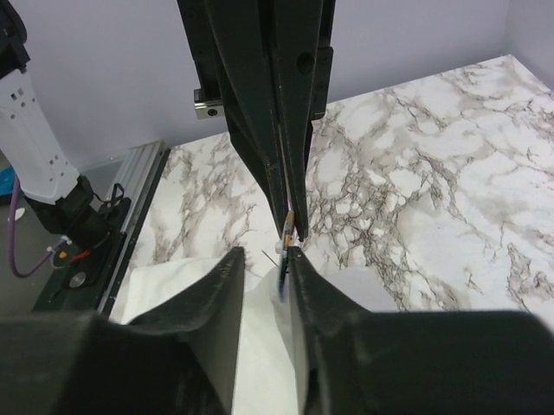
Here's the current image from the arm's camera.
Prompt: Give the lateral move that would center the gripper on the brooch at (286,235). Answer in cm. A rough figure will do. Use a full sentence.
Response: Taken left-right from the claw, the brooch at (286,235) is located 1 centimeter to the right.

